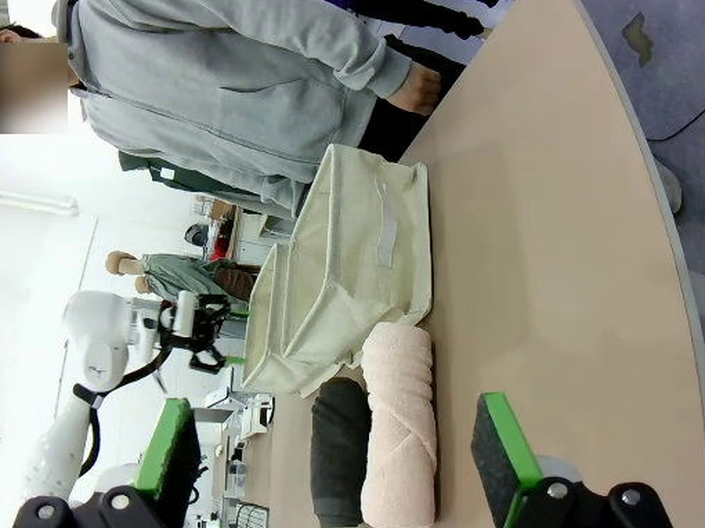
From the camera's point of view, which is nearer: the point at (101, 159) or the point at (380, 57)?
the point at (380, 57)
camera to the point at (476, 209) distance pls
0.529 meters
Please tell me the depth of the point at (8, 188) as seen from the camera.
4.137 meters
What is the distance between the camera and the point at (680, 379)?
0.253 meters
